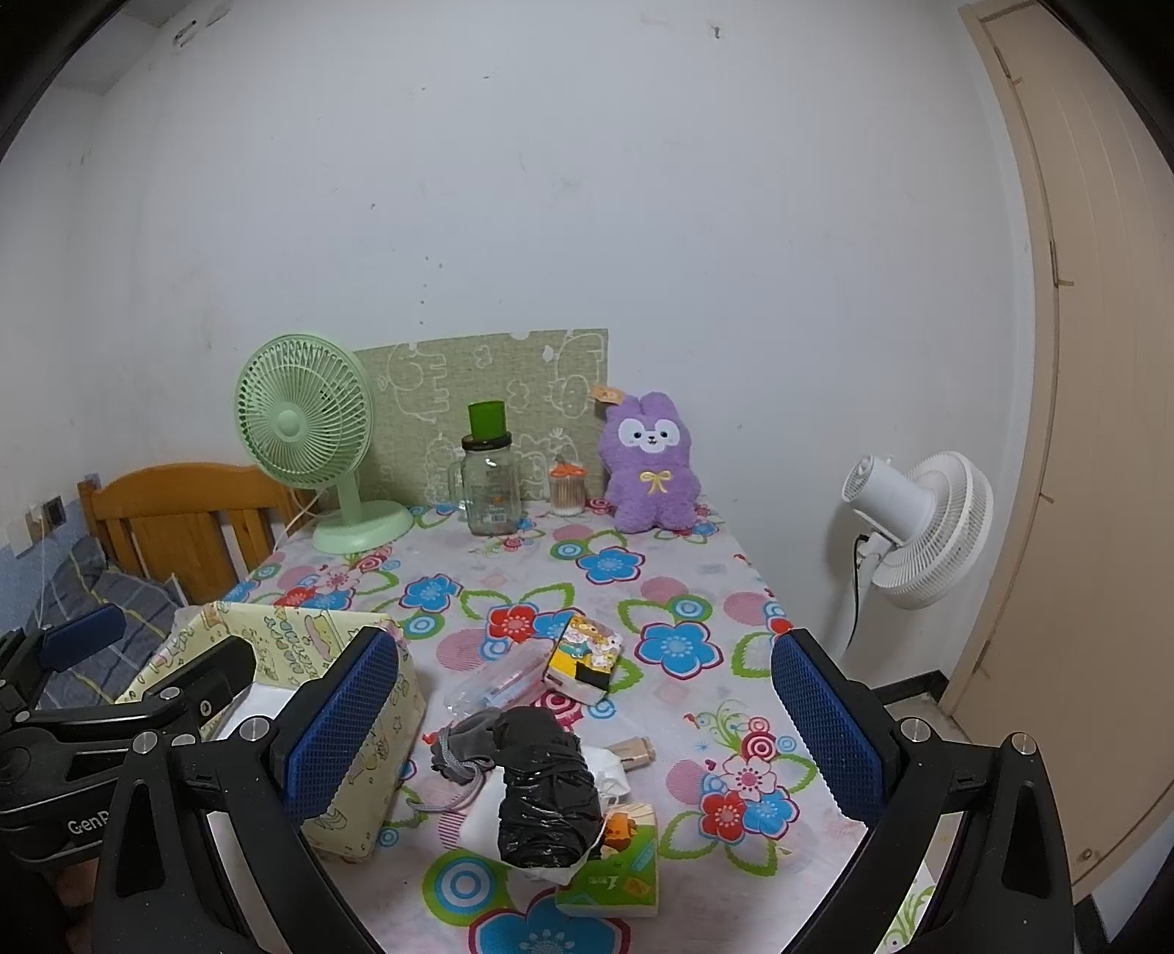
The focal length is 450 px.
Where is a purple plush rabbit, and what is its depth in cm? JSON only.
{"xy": [654, 467], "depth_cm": 63.0}
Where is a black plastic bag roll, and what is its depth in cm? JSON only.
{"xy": [547, 800], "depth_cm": 18.5}
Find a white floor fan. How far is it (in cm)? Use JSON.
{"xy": [918, 529], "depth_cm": 59.5}
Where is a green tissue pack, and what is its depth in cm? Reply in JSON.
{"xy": [621, 859], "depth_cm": 18.9}
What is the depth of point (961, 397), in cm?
71.5
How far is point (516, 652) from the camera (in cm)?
36.3
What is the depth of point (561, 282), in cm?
65.2
